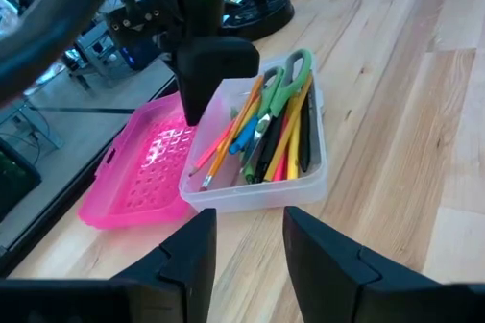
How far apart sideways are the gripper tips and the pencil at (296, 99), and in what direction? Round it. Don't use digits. right by seven centimetres
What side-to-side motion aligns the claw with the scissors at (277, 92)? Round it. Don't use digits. right by five centimetres
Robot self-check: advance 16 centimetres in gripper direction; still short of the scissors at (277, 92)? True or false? true
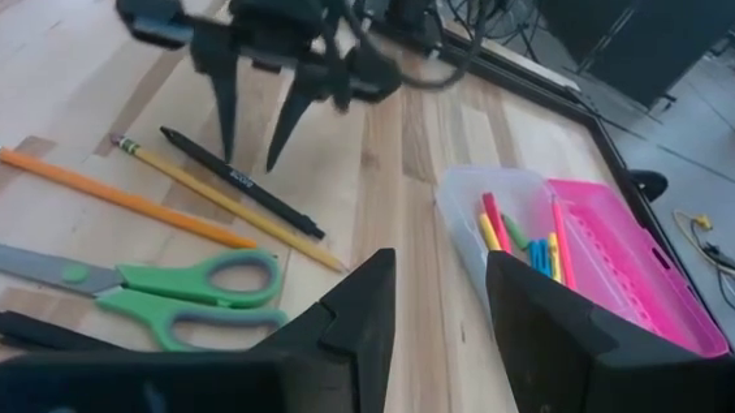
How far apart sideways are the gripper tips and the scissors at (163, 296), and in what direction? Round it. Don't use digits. left by fifteen centimetres
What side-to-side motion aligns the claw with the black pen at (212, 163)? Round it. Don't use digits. left by fifteen centimetres
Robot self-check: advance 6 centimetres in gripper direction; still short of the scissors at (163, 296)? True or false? true
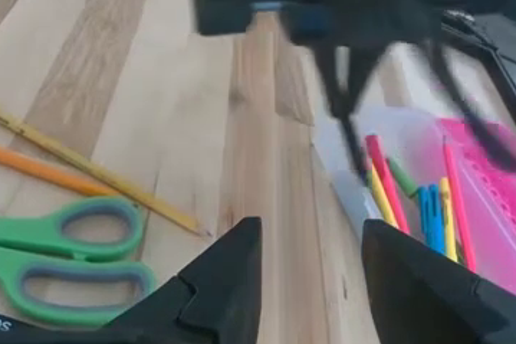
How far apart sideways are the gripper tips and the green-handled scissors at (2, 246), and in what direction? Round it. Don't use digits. left by fifteen centimetres
